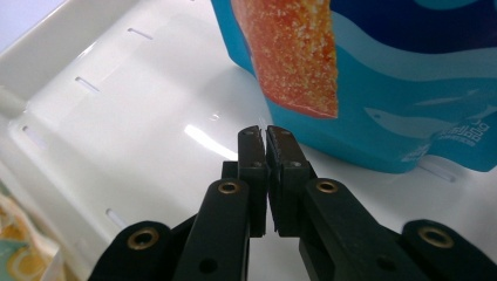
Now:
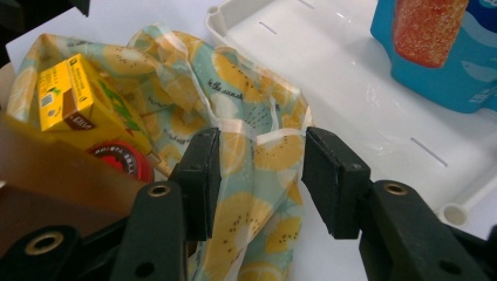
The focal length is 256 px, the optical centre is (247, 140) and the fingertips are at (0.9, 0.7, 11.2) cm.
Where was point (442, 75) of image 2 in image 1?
[345, 129]
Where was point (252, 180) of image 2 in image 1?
out of view
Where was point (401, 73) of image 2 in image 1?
[286, 124]
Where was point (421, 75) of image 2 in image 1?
[312, 128]
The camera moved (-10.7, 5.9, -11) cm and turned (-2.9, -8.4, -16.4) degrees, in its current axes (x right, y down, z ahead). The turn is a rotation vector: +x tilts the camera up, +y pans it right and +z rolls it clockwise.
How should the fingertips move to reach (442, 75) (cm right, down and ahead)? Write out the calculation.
In image 1: (345, 129)
Lens distortion: small
Corrected for the turn = (345, 129) rotated by (2.9, 8.4, 16.4) degrees = (391, 151)
Disparity in y = 151 − 75 = 76 px
Pixels from centre = 151 − 140 = 11 px
Depth = (focal length × move down − pixels from centre × move ahead) ÷ disparity = (256 × 5.9 − 11 × (-11)) ÷ 76 = (1510.4 − (-121)) ÷ 76 = 1631.4 ÷ 76 = 21.5 cm
Right of the camera ≈ 16.6 cm
Down from the camera ≈ -5.5 cm
Offset = (right, down, depth) − fingertips = (16.6, -5.5, 21.5) − (0.9, 0.7, 11.2) = (15.7, -6.2, 10.3) cm
Between the fingers? no
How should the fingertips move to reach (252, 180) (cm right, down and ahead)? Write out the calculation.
In image 1: out of view, so can't triangulate
Estimated depth ≈ 14.0 cm
Right of the camera = (x − centre x) × depth ÷ focal length = (252 − 247) × 14.0 ÷ 256 = 0.3 cm
Down from the camera = (y − centre y) × depth ÷ focal length = (180 − 140) × 14.0 ÷ 256 = 2.2 cm
Offset = (right, down, depth) − fingertips = (0.3, 2.2, 14.0) − (0.9, 0.7, 11.2) = (-0.6, 1.5, 2.8) cm
Between the fingers? no
